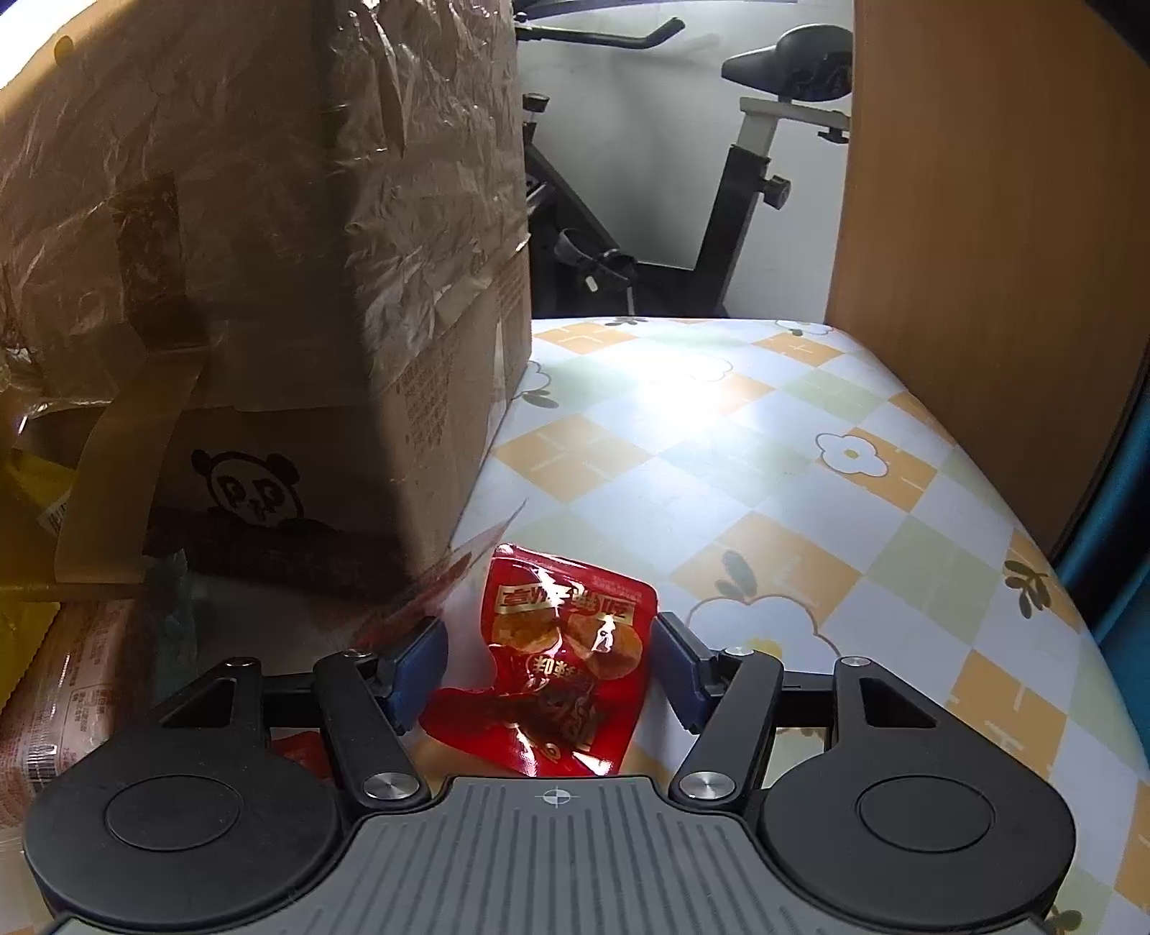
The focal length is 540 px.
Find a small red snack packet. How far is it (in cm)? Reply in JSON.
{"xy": [565, 628], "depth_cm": 13.1}
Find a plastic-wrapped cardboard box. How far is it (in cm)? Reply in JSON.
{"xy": [265, 306], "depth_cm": 11.1}
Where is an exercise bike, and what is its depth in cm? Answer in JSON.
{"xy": [581, 274], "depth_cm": 75.5}
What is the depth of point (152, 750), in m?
0.05
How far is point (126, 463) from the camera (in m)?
0.11
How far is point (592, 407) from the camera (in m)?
0.29
